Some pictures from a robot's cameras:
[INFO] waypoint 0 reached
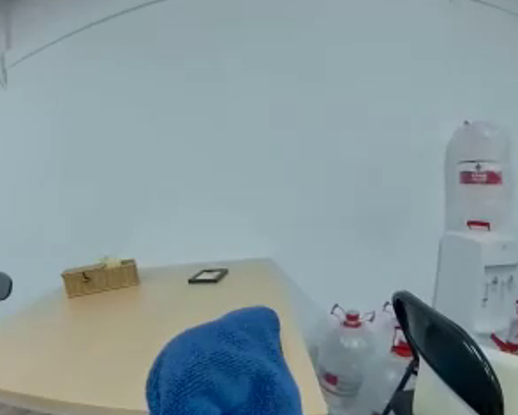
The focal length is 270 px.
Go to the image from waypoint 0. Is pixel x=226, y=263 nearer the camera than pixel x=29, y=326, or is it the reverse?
pixel x=29, y=326
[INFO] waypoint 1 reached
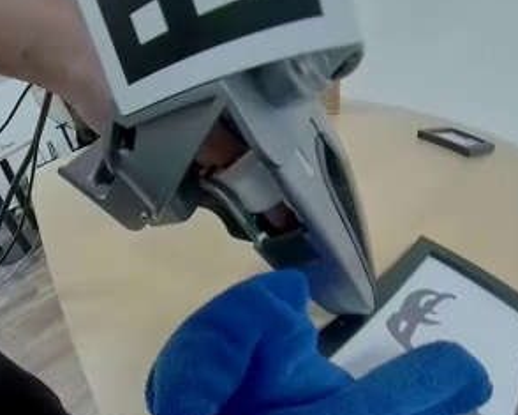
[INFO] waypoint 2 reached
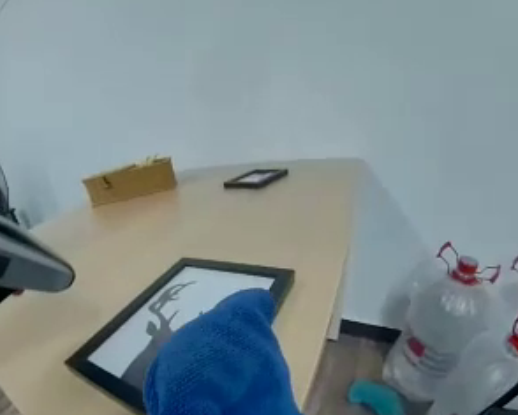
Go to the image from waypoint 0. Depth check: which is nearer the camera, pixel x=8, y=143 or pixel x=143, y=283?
pixel x=143, y=283
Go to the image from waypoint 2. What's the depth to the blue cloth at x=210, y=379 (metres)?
0.08m
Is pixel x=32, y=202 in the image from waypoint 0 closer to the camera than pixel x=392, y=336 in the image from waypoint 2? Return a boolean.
false
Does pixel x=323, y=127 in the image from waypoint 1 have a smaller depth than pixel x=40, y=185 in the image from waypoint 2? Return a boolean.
true
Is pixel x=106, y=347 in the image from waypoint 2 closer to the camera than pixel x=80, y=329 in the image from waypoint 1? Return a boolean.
false
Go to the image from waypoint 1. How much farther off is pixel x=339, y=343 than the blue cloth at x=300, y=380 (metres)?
0.04m
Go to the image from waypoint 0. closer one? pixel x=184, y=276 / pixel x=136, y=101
pixel x=184, y=276
